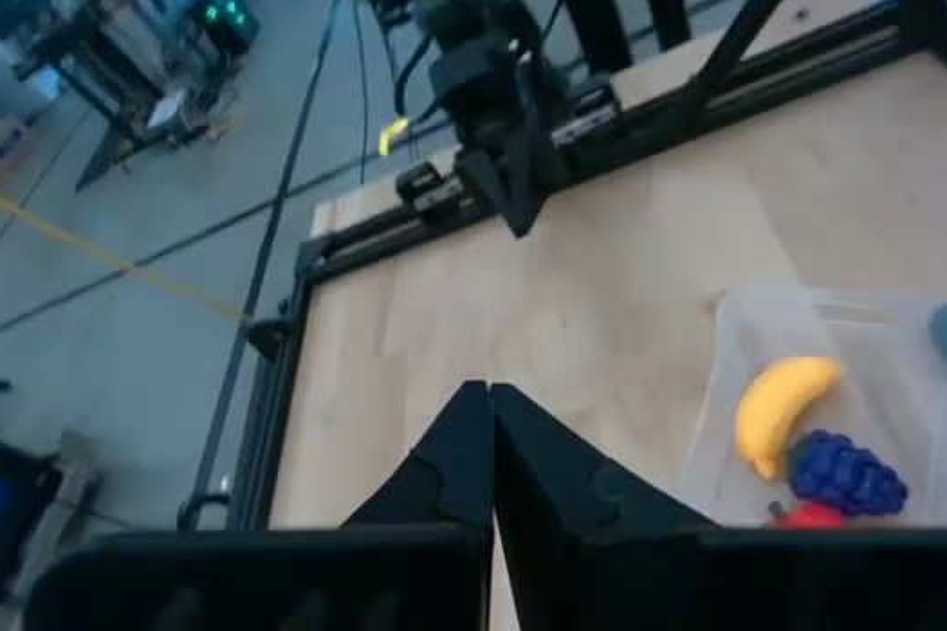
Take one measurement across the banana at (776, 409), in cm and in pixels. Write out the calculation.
Real size ≈ 8.6 cm
Opposite edges: (745, 459), (809, 357)
Size in pixels = √((809 − 745)² + (459 − 357)²) = 120 px
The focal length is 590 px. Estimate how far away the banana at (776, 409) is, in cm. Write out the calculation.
Distance from the camera = focal length × real size ÷ size in pixels = 590 × 8.6 ÷ 120 = 42.3 cm
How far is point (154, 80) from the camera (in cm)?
442.6
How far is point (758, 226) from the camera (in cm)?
52.6
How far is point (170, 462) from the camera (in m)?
2.113
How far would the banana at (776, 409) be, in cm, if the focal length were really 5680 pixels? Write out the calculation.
Distance from the camera = focal length × real size ÷ size in pixels = 5680 × 8.6 ÷ 120 = 407.1 cm
